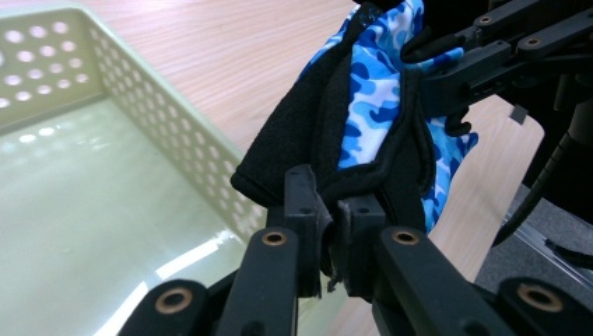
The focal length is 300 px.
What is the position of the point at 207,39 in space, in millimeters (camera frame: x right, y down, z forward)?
(-116, -167, 393)

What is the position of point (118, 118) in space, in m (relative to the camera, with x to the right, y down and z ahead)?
(-0.166, -0.046, 0.281)

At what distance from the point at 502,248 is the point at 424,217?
1.284 m

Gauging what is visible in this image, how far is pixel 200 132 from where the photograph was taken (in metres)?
0.201

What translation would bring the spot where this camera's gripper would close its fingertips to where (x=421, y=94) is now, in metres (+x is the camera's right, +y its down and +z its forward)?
(0.046, -0.040, 0.021)

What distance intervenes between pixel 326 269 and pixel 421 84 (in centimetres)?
8.8

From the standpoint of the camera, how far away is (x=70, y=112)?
0.271 m

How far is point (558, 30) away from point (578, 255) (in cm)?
144.9

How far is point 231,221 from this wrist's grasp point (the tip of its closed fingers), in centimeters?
14.2

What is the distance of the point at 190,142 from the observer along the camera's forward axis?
0.218 meters

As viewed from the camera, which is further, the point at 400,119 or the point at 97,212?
the point at 97,212

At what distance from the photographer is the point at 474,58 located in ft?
0.427

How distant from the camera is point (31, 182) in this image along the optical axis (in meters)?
0.227

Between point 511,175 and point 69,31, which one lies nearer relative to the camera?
point 69,31

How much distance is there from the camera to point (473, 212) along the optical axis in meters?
0.321

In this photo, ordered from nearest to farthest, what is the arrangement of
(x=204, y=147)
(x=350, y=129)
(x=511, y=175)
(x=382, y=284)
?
(x=382, y=284) < (x=350, y=129) < (x=204, y=147) < (x=511, y=175)

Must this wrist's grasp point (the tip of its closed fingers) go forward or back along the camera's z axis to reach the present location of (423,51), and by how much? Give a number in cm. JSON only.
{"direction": "forward", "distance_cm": 2.2}

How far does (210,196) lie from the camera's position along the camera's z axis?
0.787 ft

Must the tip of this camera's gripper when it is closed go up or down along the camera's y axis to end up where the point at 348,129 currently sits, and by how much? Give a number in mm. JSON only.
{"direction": "up", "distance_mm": 20}

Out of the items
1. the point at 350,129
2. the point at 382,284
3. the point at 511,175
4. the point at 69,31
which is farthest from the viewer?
the point at 511,175

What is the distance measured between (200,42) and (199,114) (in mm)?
231

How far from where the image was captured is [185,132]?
8.50 inches

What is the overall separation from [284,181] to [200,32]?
369mm

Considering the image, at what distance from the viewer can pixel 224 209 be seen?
0.767 ft

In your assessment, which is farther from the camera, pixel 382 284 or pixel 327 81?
pixel 327 81

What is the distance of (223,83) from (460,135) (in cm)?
27.0

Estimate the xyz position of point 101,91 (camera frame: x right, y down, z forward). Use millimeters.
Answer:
(-188, -74, 290)
